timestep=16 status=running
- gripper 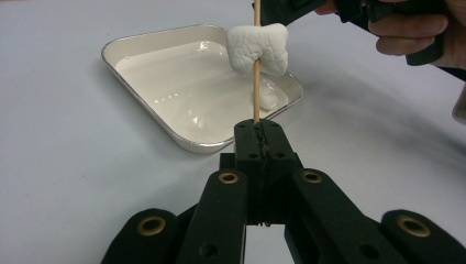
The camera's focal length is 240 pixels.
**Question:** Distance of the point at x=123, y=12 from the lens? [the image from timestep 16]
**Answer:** 299 mm

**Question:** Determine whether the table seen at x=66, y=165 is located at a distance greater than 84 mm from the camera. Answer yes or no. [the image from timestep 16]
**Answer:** yes

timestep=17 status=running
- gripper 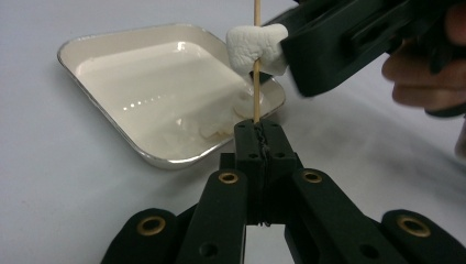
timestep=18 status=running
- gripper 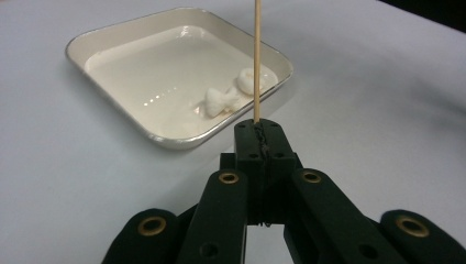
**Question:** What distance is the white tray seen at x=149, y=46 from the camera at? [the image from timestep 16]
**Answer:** 246 mm

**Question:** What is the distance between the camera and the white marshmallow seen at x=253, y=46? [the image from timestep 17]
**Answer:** 104 mm

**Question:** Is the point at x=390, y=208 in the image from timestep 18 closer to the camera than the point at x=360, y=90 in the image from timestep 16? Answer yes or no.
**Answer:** yes

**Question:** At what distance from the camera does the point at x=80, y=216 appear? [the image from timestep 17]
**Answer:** 126 mm

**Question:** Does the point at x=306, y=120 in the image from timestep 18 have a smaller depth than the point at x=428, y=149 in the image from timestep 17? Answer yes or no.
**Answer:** yes

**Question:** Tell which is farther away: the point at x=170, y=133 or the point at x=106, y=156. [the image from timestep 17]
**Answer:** the point at x=170, y=133

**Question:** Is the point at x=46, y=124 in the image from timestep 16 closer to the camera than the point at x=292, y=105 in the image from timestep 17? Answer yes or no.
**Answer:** yes

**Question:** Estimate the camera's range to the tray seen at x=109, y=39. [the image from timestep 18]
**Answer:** 218 mm

